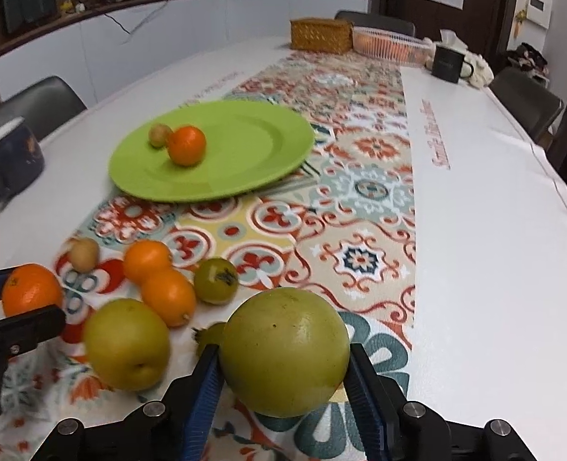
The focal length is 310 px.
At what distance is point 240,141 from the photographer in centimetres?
32.9

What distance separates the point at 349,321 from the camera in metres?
0.18

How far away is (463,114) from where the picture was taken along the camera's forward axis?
49.1 centimetres

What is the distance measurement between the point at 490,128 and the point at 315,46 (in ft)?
1.79

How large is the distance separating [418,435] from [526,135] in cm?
69.8

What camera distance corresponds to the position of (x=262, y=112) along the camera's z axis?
0.37 m

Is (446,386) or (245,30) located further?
(245,30)

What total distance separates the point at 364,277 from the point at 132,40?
4.600ft

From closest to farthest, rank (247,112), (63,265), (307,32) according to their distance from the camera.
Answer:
1. (63,265)
2. (247,112)
3. (307,32)

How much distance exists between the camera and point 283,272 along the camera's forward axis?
0.681ft

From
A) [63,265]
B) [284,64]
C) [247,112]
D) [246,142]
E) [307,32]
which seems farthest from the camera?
[307,32]

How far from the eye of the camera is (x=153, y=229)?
0.778ft

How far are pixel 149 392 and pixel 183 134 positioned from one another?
0.23 meters

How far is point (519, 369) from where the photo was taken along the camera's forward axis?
148mm

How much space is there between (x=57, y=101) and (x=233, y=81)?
37.6 cm

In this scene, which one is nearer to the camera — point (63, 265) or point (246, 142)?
point (63, 265)

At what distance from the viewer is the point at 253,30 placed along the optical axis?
170.4 cm

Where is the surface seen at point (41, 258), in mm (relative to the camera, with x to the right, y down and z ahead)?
(-221, 18, 215)

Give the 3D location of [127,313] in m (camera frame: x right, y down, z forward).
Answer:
(-0.076, 0.038, 0.131)

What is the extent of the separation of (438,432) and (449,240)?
0.21m

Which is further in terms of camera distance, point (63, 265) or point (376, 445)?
point (63, 265)

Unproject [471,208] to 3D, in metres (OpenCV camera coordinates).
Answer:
(0.191, -0.027, 0.270)

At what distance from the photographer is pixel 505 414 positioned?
0.419 feet
